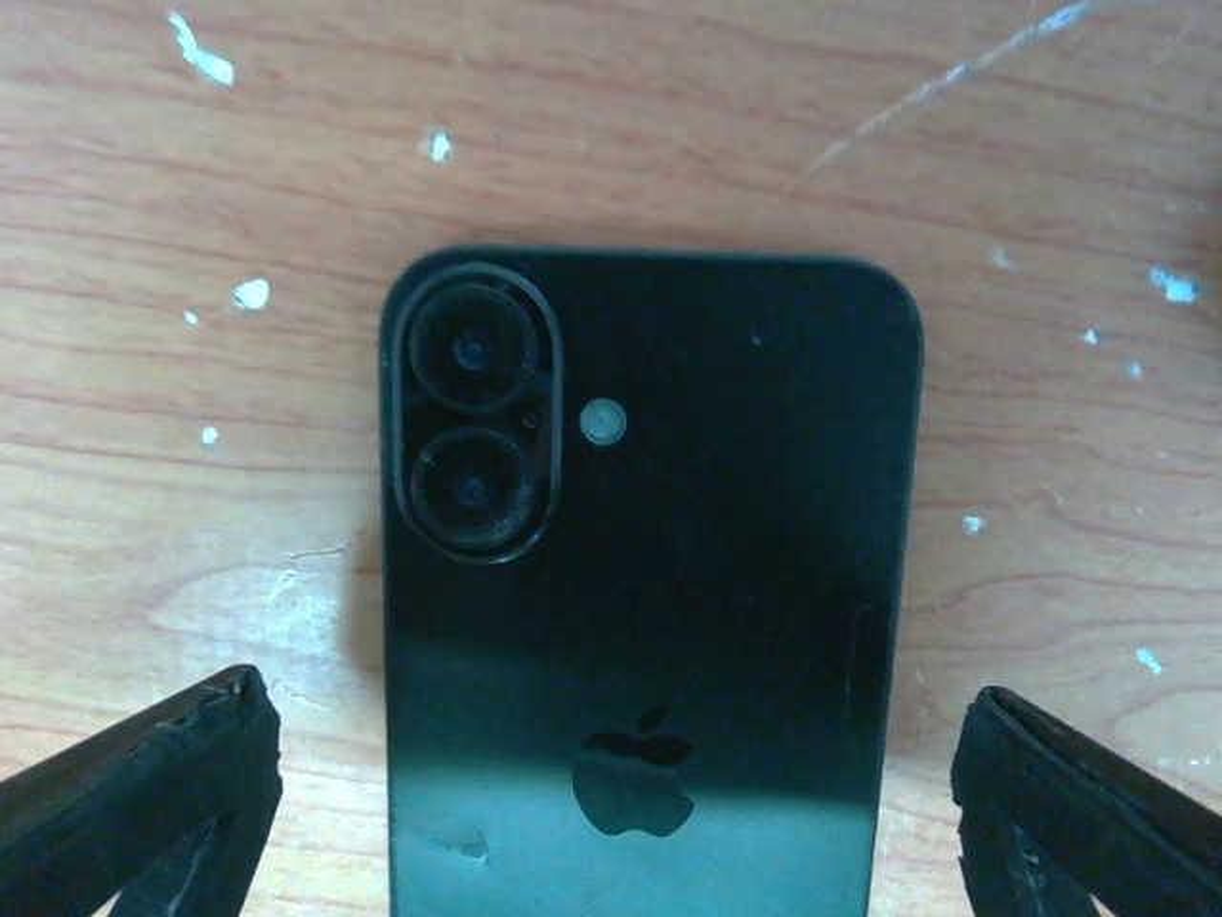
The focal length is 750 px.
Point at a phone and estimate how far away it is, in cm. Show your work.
Pixel: (646, 449)
Endpoints: (384, 581), (900, 581)
Size in pixels = 900 - 384 = 516 px
Actual size: about 7.0 cm
Depth = focal length * actual size / size in pixels = 750 * 7.0 / 516 = 10.2 cm
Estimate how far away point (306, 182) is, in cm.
10.0
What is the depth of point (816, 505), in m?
0.100
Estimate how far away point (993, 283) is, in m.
0.101
